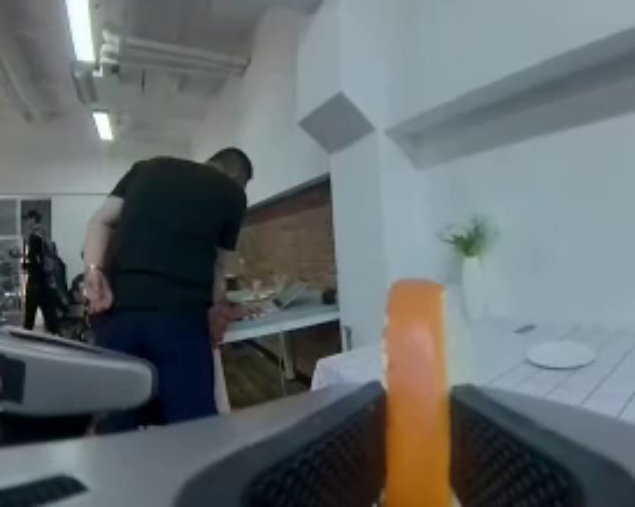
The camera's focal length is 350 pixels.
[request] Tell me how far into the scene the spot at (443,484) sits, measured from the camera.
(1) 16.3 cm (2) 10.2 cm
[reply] 2
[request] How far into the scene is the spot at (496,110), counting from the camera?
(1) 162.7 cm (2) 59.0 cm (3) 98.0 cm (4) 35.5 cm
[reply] 3
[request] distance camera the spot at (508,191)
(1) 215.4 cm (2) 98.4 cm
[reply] 2
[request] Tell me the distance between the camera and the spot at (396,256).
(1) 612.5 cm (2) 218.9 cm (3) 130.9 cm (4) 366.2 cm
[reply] 3
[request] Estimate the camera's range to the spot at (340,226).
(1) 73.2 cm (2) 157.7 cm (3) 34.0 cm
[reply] 2
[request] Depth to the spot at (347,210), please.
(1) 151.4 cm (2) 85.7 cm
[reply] 1
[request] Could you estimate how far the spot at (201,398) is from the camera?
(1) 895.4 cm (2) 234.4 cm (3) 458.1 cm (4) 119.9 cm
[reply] 4
